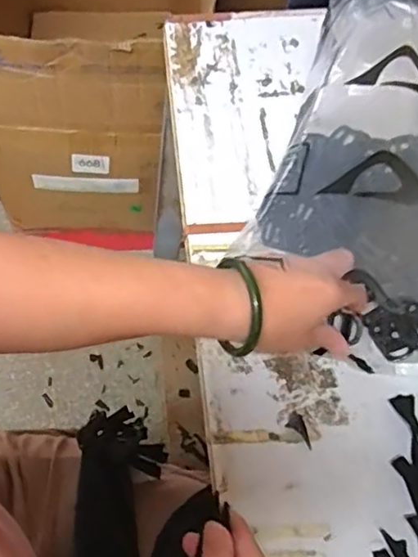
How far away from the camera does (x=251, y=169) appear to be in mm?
569

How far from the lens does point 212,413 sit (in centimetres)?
46.9

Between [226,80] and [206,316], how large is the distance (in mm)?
317

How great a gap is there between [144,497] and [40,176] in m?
0.76

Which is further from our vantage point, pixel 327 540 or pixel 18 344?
pixel 327 540

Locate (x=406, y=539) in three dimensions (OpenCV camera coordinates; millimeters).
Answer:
(141, 193, 447)

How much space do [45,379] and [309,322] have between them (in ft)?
2.88

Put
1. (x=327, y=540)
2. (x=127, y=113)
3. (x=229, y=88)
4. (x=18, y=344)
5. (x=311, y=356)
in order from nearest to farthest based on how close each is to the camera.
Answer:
(x=18, y=344) < (x=327, y=540) < (x=311, y=356) < (x=229, y=88) < (x=127, y=113)

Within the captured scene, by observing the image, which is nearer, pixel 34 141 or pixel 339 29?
pixel 339 29

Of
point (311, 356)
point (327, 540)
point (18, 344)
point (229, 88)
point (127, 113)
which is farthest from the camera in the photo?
point (127, 113)

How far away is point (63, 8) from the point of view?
1545 millimetres

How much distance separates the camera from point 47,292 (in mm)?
352

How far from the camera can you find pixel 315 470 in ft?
1.51

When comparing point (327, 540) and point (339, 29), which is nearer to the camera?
point (327, 540)

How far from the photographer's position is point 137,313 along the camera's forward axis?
0.38 meters

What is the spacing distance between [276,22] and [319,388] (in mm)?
406

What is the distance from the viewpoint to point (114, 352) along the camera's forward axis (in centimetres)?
121.7

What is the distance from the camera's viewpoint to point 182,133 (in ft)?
1.87

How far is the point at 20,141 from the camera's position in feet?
3.28

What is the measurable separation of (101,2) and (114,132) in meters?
0.77

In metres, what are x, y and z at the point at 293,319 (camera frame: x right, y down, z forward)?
(0.056, 0.029, 0.419)

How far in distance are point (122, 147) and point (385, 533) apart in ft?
2.52

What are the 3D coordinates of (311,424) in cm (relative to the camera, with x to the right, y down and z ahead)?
(7.8, 11.7, 47.4)
